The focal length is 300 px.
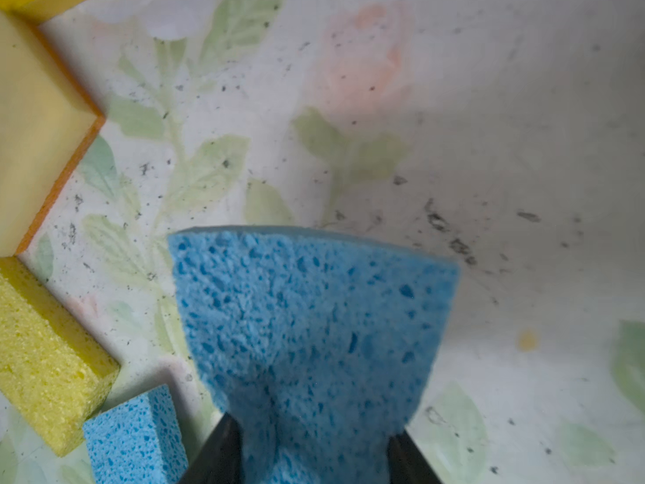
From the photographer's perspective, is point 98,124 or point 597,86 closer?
point 597,86

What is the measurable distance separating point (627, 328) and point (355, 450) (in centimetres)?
11.8

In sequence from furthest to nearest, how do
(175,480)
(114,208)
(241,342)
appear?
(114,208), (175,480), (241,342)

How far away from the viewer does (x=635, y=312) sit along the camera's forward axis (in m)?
0.117

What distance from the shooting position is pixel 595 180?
116 millimetres

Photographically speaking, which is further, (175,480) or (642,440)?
(175,480)

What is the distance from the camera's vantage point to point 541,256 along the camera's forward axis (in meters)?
0.123

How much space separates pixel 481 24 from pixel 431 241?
0.080m

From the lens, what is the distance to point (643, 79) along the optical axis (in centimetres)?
11.0

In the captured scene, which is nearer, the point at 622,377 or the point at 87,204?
the point at 622,377

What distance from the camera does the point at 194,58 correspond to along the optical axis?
0.486 feet

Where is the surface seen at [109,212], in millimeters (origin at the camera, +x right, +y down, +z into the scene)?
(-128, -16, 172)

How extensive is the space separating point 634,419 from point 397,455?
119 mm

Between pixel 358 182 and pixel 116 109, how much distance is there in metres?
0.142

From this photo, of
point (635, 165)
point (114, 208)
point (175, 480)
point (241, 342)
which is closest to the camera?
point (241, 342)

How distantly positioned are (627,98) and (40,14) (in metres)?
0.280

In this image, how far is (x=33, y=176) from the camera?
6.23 inches

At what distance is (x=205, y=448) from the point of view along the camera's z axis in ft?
0.231

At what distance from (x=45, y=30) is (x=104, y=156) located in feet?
0.252

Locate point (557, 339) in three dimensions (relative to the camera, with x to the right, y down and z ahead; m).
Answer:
(0.095, 0.037, 0.124)

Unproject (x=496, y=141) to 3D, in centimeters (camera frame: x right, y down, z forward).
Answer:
(6.8, -3.7, 12.2)

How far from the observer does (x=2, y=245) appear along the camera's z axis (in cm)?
17.3

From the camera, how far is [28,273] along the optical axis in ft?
0.633
